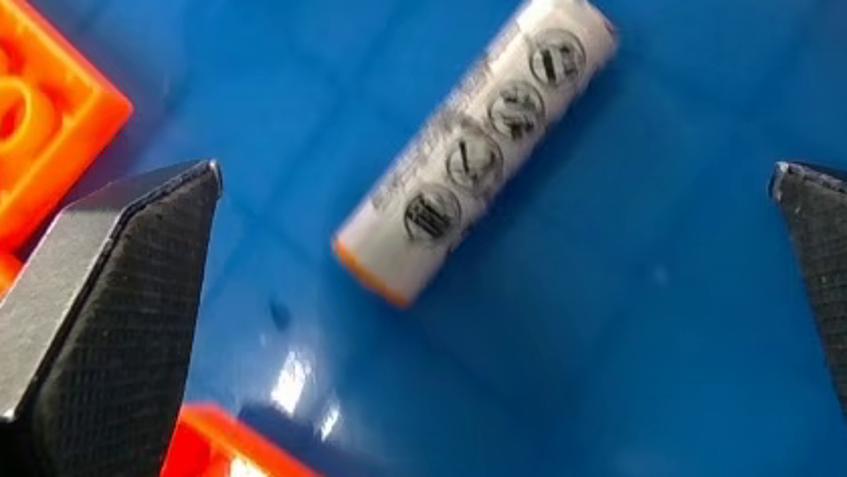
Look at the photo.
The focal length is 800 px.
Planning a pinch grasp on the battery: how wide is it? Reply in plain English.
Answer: About 0.5 inches across.
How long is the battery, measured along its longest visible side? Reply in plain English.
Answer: I make the battery about 1.9 inches.
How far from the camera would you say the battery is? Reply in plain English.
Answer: 4.3 inches from the camera.
